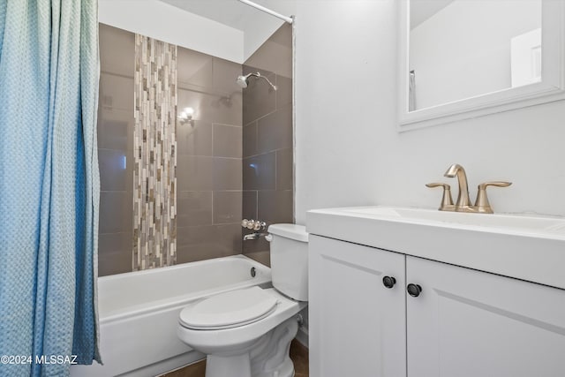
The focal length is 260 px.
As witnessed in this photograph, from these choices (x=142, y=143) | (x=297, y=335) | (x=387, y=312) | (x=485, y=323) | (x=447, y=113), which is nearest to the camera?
(x=485, y=323)

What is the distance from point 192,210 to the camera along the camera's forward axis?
6.88 feet

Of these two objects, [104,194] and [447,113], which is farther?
[104,194]

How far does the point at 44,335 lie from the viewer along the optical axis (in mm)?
944

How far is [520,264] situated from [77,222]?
1449 mm

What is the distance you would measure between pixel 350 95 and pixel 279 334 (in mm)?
1294

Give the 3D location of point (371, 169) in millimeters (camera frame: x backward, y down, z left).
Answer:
(-1197, -90, -410)

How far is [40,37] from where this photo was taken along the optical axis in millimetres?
995

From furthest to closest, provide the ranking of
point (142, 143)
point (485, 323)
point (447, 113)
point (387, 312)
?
point (142, 143), point (447, 113), point (387, 312), point (485, 323)

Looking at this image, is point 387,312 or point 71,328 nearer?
point 387,312

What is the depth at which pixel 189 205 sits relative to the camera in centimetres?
208

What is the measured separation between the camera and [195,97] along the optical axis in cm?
210

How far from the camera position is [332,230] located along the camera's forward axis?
826mm

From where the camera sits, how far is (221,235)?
86.8 inches

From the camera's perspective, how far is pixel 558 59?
0.70 m

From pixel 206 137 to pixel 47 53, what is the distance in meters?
1.18

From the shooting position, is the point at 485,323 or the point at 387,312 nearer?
the point at 485,323

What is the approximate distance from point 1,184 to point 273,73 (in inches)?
62.8

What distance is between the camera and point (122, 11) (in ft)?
6.09

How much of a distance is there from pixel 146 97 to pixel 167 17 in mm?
684

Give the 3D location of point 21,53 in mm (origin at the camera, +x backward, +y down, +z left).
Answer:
(-965, -503, 971)

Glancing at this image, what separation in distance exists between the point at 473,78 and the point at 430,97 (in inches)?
5.6

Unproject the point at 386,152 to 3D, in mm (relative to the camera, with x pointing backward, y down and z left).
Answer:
(-1136, -159, -455)
